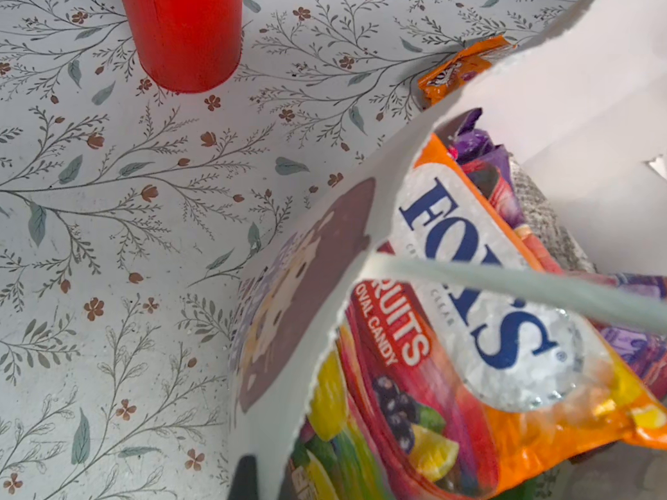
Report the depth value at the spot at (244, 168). 393 millimetres.
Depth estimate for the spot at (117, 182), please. About 362 millimetres.
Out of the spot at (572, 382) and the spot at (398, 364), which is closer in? The spot at (572, 382), I think.
